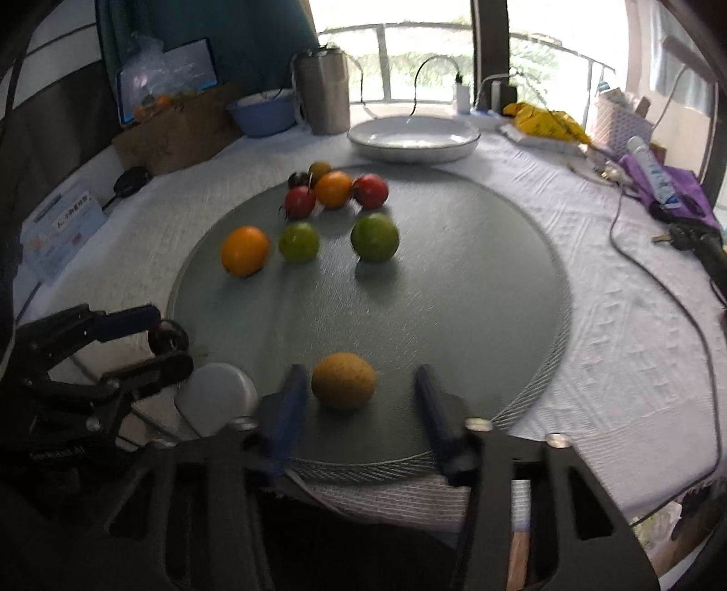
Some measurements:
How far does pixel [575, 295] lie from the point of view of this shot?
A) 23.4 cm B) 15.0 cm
B) 15.0 cm
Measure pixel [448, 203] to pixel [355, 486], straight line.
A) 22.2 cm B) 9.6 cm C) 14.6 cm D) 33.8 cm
A) 22.2 cm
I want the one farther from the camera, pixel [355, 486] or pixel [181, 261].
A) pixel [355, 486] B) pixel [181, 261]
B) pixel [181, 261]
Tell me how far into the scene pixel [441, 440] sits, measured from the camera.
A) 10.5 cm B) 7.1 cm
B) 7.1 cm
